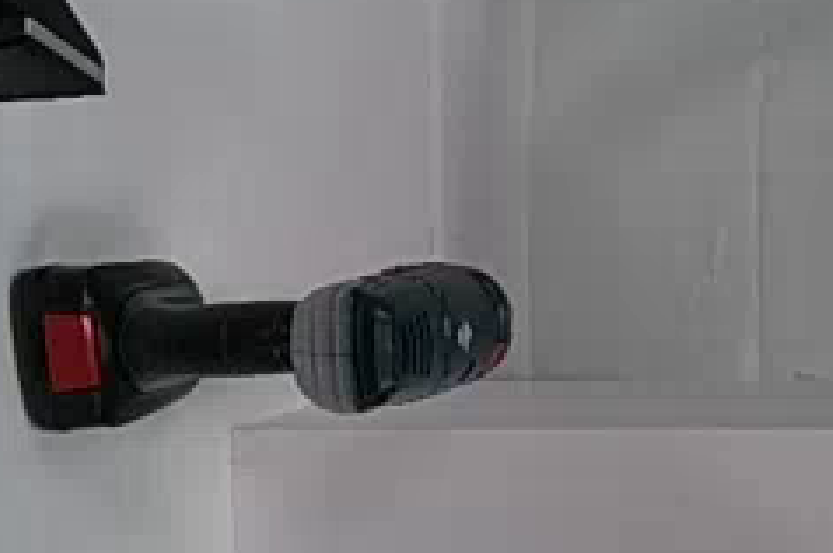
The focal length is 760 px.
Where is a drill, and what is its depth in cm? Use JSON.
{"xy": [397, 337], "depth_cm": 24.3}
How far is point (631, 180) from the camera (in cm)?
96.6
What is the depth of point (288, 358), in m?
0.288
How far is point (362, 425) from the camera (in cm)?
44.9
